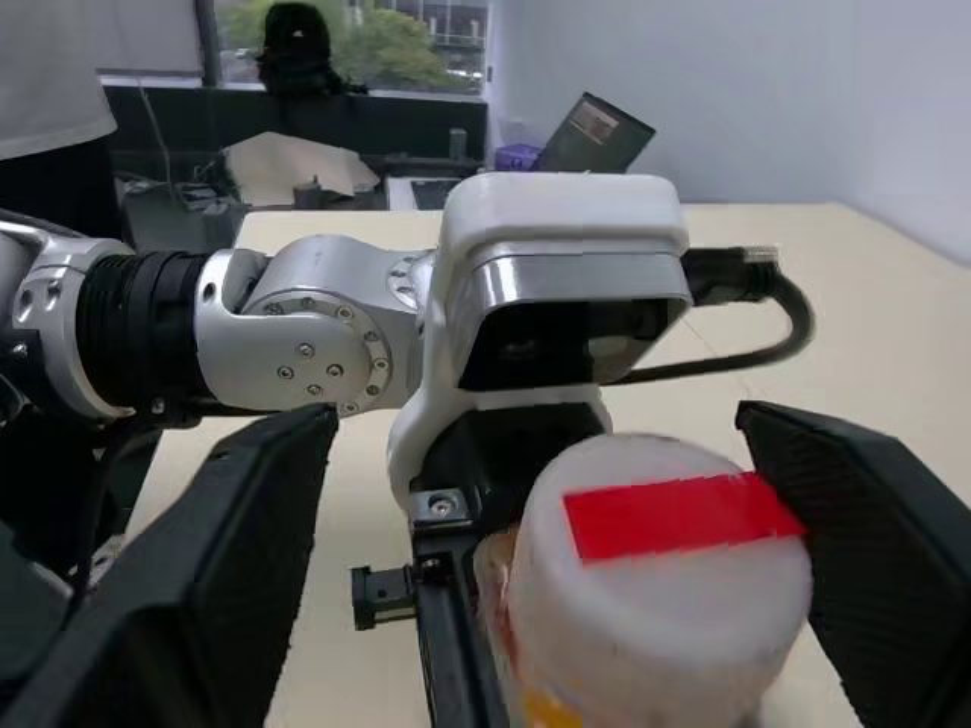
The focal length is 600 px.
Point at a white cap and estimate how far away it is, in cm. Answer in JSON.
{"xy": [651, 569], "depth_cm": 7.7}
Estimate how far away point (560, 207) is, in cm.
10.3
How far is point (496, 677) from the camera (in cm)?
9.3
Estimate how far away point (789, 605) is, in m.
0.077
